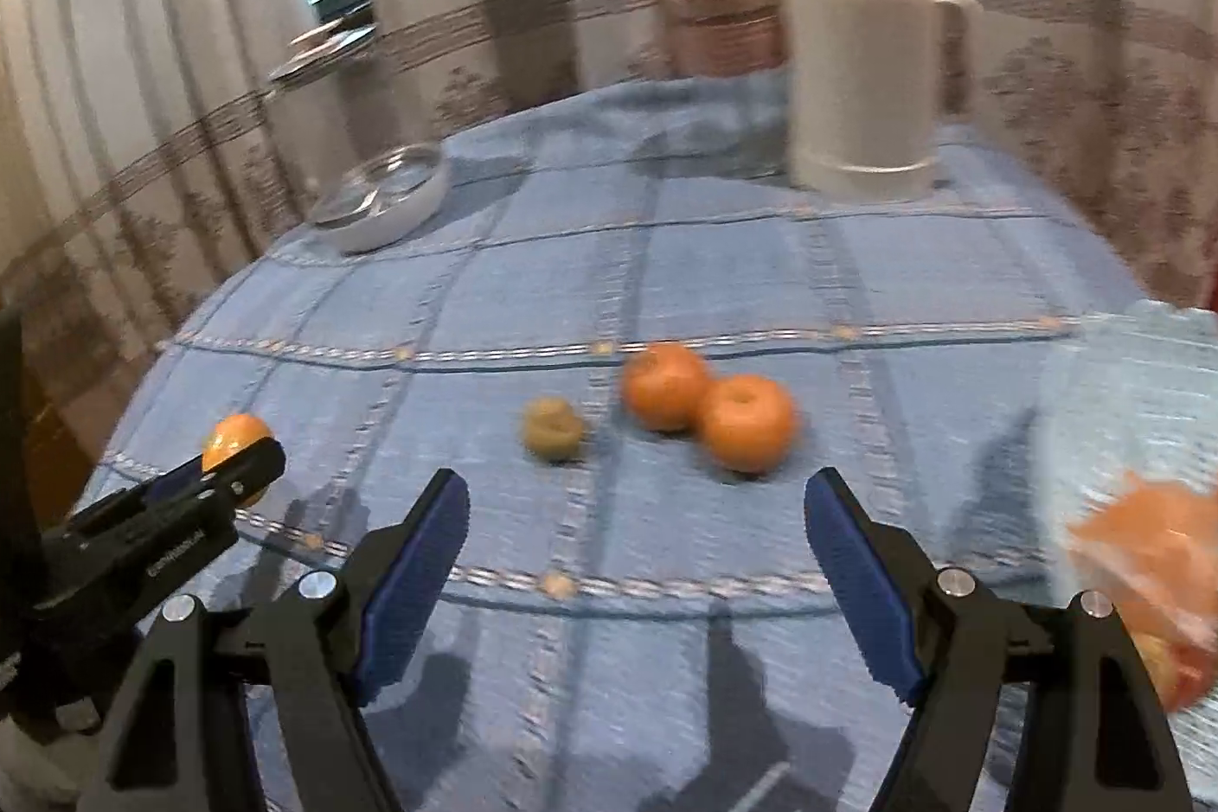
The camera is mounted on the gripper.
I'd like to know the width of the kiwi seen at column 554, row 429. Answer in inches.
I'd estimate 1.2 inches.
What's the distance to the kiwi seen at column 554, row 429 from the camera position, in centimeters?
The kiwi seen at column 554, row 429 sits about 22.3 centimeters away.
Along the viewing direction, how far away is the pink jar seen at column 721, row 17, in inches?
Around 12.8 inches.
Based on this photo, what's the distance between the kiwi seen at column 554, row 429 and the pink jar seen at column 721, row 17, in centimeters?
I'd say 30.0 centimeters.
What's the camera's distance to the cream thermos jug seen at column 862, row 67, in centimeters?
Close to 30.4 centimeters.
